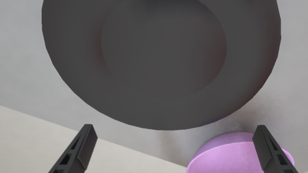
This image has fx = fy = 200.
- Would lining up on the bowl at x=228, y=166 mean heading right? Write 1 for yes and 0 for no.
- 1
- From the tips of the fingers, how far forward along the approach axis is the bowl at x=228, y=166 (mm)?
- 91 millimetres
